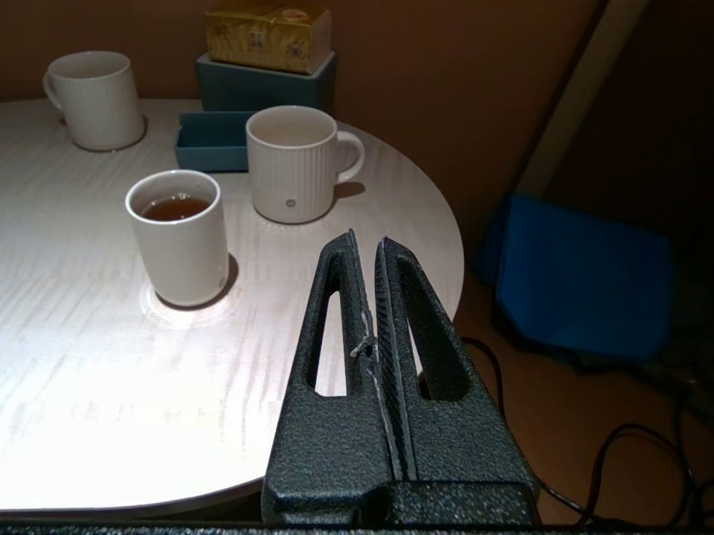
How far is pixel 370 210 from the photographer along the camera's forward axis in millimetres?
531

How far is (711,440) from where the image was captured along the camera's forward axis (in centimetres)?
72.1

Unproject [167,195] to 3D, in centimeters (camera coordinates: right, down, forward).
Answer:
(-15.5, -5.9, 38.5)

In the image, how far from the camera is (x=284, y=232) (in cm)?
50.5

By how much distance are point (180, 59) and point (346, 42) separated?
0.25 meters

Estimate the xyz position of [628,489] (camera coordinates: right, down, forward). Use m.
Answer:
(0.363, 0.298, 0.652)

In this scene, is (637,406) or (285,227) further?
(637,406)

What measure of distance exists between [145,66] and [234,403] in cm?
58.4

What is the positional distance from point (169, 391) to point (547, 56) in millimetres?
710

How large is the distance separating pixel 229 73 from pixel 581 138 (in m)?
0.56

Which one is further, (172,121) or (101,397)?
(172,121)

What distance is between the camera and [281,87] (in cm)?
60.8

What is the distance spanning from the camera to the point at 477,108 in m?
0.80

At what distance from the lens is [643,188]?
32.96 inches

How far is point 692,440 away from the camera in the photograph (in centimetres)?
71.8

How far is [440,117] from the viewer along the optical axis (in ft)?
2.65

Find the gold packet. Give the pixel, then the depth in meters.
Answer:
(270,34), 0.573 meters

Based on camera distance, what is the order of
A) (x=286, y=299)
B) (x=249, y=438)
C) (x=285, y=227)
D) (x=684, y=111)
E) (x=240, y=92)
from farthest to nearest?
(x=684, y=111), (x=240, y=92), (x=285, y=227), (x=286, y=299), (x=249, y=438)
